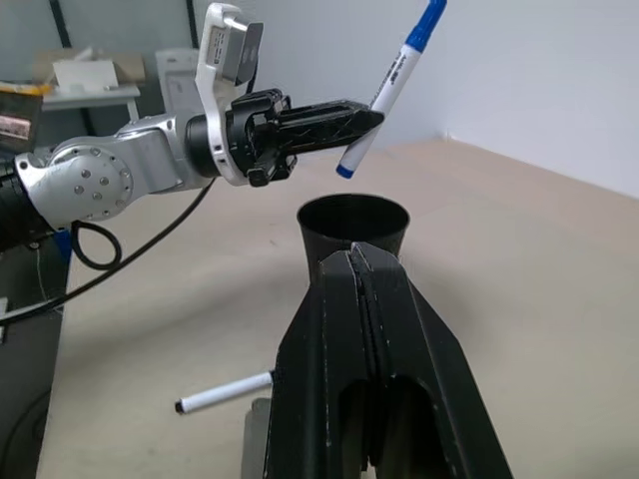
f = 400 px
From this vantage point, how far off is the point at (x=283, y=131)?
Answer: 0.251m.
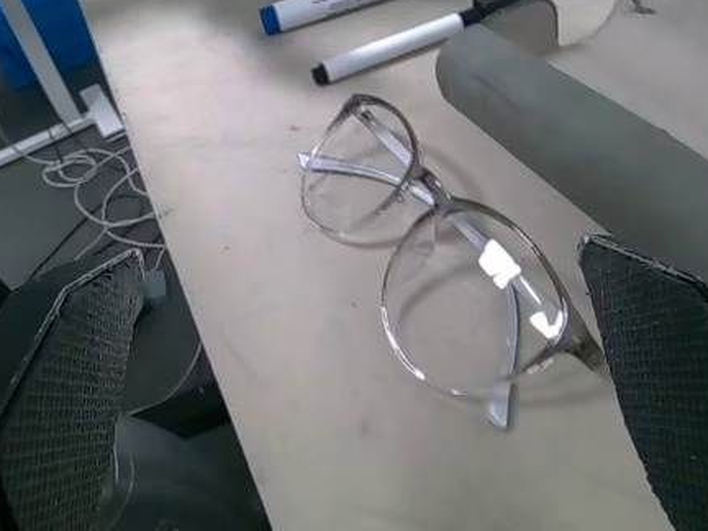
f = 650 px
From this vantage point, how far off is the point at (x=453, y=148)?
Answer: 0.221m.
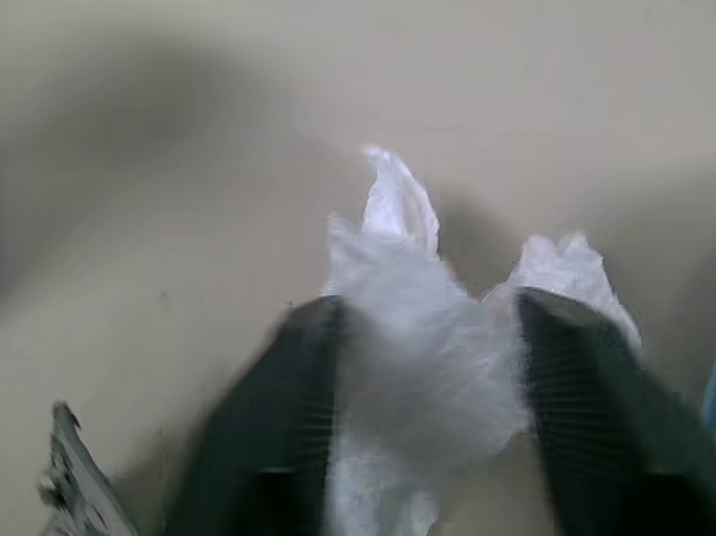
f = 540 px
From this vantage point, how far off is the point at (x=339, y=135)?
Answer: 0.161m.
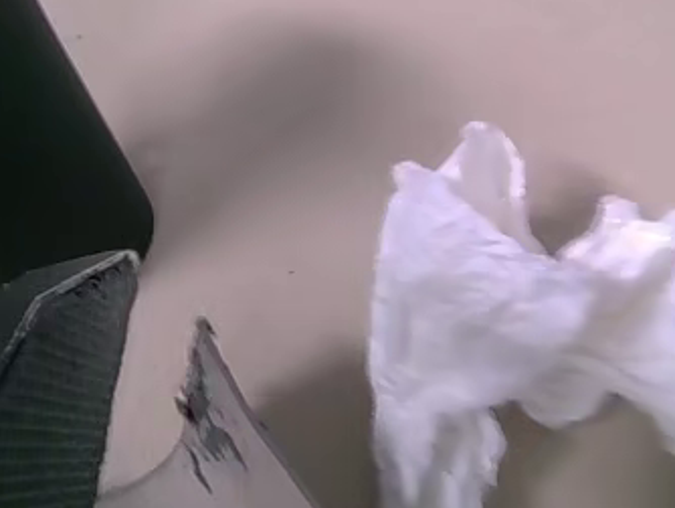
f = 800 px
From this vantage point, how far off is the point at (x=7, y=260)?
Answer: 0.204m.
